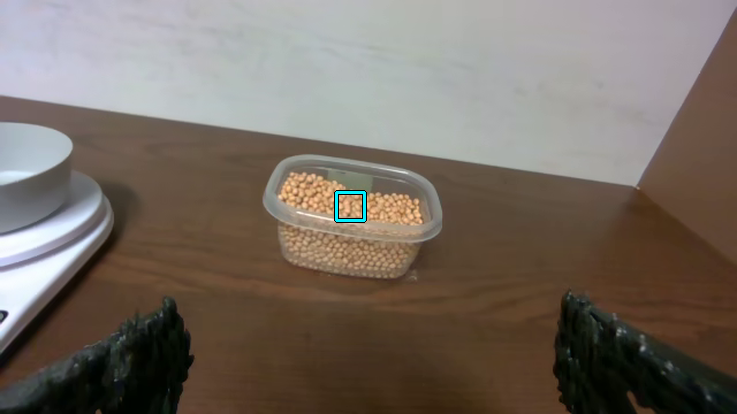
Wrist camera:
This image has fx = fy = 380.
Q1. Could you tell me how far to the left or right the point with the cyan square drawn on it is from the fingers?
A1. 1.5 centimetres to the left

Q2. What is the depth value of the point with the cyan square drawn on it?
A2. 35.2 centimetres

